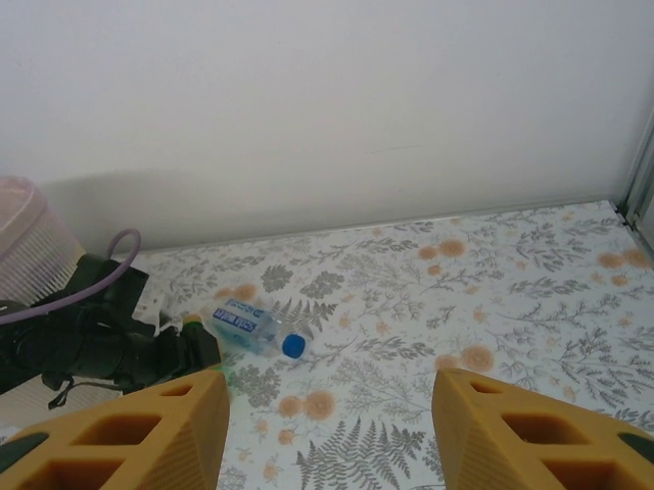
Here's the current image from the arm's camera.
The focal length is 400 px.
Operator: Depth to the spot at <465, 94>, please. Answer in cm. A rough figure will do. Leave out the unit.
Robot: 62
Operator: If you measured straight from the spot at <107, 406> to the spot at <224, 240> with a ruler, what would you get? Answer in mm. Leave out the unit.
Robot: 818
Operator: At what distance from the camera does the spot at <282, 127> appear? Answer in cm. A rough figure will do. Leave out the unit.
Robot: 68
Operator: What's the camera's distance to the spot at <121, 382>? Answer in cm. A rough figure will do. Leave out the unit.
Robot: 44
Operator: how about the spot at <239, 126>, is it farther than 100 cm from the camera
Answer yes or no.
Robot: No.
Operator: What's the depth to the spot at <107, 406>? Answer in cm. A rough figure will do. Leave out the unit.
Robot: 7
